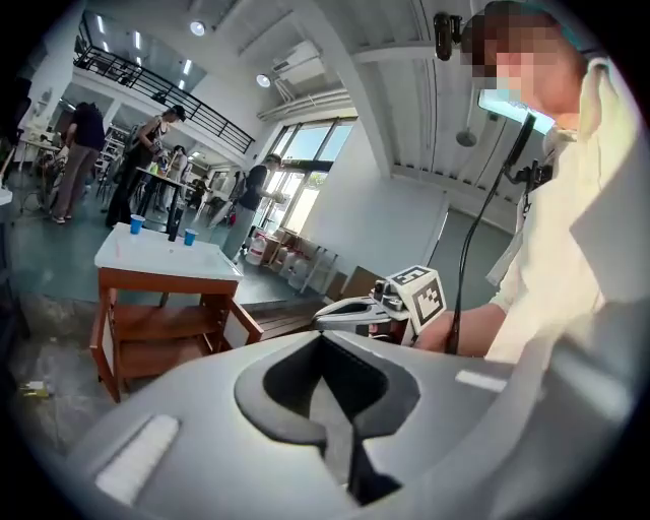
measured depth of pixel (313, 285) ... 259 cm
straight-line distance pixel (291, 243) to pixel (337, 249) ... 91 cm
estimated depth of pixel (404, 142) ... 177 cm
